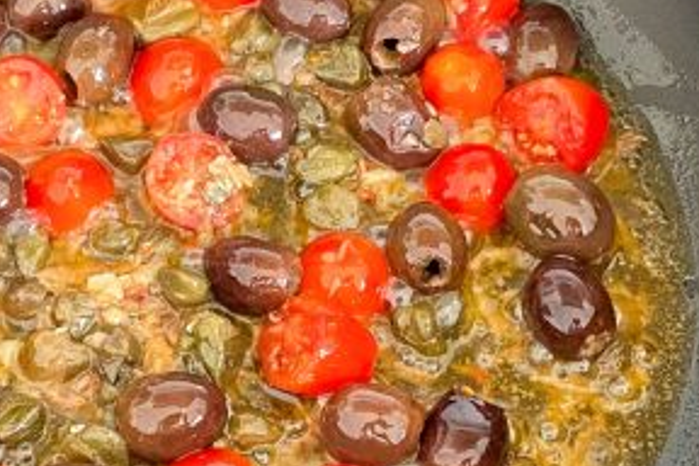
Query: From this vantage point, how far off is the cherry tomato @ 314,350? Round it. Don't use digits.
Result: twenty-one inches
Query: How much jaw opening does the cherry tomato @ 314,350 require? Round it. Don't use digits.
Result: one inch
